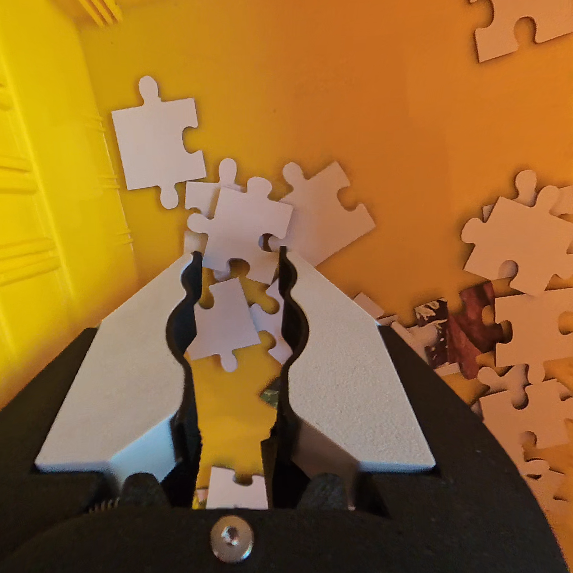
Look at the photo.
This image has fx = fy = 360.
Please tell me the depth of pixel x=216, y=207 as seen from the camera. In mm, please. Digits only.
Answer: 151
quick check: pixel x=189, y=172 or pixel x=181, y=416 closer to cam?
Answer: pixel x=181, y=416
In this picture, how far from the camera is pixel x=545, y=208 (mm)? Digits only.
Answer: 159
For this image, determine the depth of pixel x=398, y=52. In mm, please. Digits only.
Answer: 144
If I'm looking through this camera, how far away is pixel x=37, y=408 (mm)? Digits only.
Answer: 67
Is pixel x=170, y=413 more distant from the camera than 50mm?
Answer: Yes.
